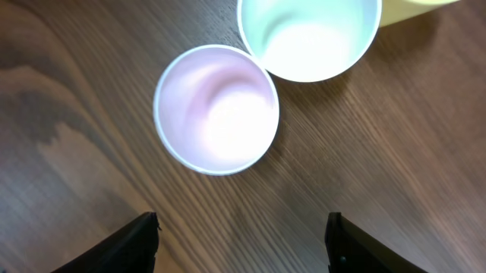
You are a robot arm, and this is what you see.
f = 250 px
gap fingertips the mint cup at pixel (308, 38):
17.7 cm
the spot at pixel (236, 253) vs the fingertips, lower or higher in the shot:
lower
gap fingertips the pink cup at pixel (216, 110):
15.1 cm
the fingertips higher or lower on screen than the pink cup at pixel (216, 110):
lower
